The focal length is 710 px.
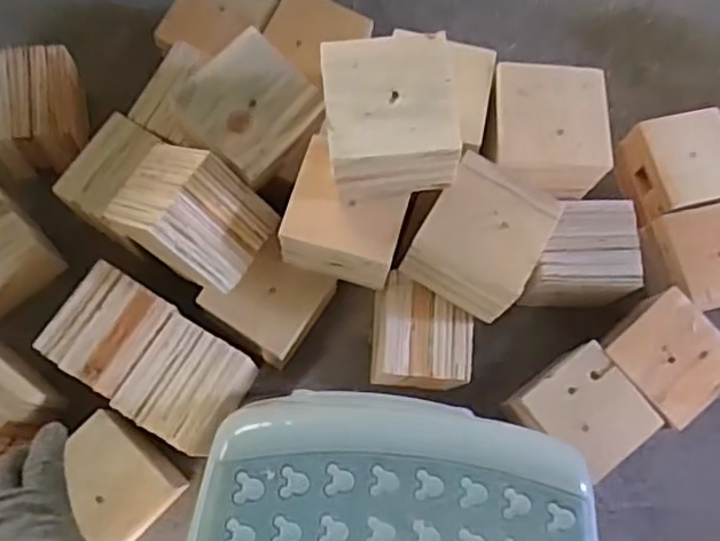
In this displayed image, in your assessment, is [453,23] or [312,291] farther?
[453,23]

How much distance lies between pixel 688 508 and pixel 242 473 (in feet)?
1.65

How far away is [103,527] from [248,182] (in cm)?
30.4

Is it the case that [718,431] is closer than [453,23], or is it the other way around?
[718,431]

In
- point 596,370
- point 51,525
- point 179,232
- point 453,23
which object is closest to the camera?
point 51,525

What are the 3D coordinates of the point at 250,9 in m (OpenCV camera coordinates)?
(-0.109, -0.261, 0.714)

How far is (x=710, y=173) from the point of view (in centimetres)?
69.0

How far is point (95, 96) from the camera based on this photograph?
766 mm

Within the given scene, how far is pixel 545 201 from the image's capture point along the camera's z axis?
1.897ft

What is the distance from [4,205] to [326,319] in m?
0.31

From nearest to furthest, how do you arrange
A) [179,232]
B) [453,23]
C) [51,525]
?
[51,525] → [179,232] → [453,23]

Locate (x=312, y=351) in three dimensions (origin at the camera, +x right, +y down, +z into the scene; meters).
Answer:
(-0.047, 0.080, 0.702)

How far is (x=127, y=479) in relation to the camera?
1.943 feet

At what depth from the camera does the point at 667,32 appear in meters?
0.81

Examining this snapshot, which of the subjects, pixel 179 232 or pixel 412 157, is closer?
pixel 412 157

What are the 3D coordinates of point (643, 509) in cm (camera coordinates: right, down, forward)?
(27.0, 22.8, 67.9)

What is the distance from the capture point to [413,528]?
0.38m

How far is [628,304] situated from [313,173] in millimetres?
349

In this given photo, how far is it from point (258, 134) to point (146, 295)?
17.1cm

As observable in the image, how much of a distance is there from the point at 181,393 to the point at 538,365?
0.36 m

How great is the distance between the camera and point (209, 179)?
22.52 inches

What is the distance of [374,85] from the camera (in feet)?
1.68

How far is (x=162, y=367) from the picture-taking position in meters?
0.61
